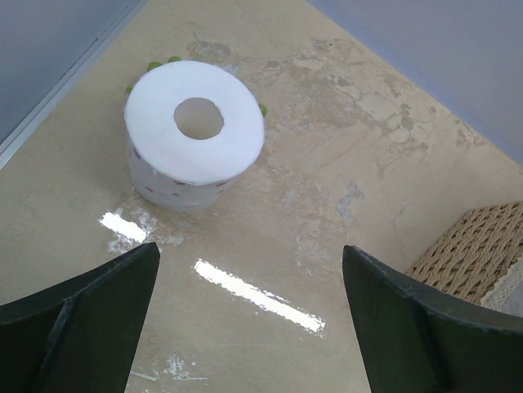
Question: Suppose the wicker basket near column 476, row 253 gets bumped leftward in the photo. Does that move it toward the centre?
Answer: yes

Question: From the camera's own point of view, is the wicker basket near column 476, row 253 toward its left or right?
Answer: right

